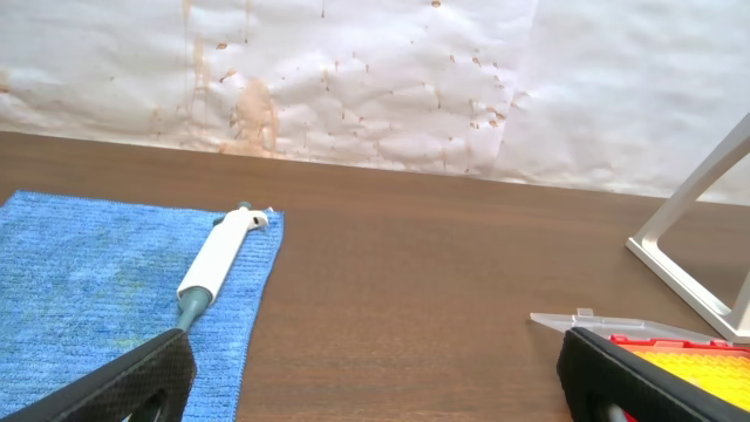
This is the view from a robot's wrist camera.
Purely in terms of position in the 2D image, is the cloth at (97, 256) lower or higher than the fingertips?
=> higher
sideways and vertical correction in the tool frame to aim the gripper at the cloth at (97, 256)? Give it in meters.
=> left: 0.270; down: 0.122
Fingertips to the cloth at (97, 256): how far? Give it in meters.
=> 0.365
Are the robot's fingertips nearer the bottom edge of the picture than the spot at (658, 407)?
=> no
